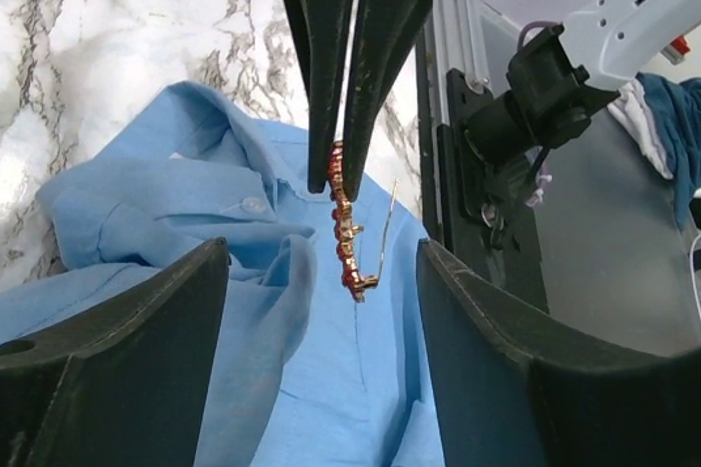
How much farther forward along the tool axis is the garment at 322,373 than the fingertips? Tell me briefly. 2.8 cm ahead.
